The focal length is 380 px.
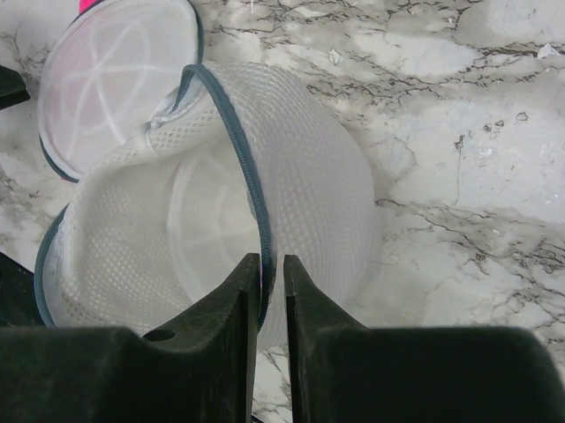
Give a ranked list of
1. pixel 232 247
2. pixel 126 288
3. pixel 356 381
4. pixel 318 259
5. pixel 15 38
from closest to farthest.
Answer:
pixel 356 381
pixel 318 259
pixel 126 288
pixel 232 247
pixel 15 38

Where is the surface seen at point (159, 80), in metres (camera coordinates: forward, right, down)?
(0.251, -0.080, -0.086)

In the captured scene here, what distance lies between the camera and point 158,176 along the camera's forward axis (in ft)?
0.829

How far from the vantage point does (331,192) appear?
0.184 meters

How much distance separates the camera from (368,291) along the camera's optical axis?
260 mm

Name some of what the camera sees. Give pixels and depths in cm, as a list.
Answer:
- bowl [176, 220]: 26.6 cm

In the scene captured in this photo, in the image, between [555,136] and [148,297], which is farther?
[148,297]

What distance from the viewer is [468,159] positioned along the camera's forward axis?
23.2 cm

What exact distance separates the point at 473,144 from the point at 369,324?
13.5 cm

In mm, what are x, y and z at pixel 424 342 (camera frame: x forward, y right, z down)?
(33, 12, 11)

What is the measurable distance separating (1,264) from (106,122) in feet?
0.820

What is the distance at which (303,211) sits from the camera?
6.50 inches

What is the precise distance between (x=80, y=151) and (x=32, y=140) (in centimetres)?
12.6

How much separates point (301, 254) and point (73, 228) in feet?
0.458

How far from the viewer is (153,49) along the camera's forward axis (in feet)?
0.851

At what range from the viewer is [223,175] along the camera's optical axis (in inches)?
10.82

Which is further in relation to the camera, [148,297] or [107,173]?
[148,297]

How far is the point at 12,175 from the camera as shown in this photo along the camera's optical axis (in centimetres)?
38.2
